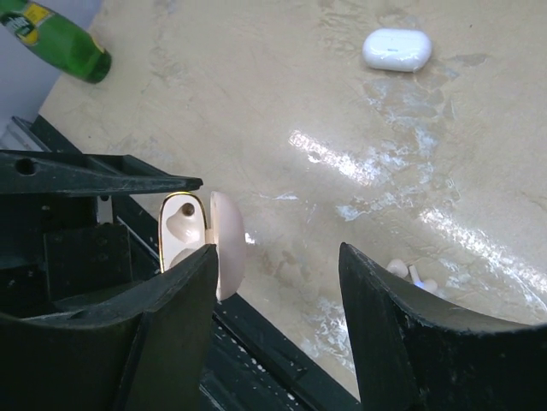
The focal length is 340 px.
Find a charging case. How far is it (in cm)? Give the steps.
Position in the image: (185, 231)
Opposite edges: (159, 246), (245, 246)
Apparent size = 245 - 159 = 86 px
Actual size ≈ 4.2 cm
Distance = focal length * actual size / apparent size = 340 * 4.2 / 86 = 16.6 cm
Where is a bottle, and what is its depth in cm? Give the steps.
Position in the image: (65, 46)
Opposite edges: (40, 58), (65, 18)
Apparent size = sqrt((65 - 40)^2 + (58 - 18)^2) = 47 px
Actual size ≈ 6.4 cm
Distance = focal length * actual size / apparent size = 340 * 6.4 / 47 = 46.3 cm
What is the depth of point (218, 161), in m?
0.412
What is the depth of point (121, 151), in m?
0.478
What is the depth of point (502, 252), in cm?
28.5
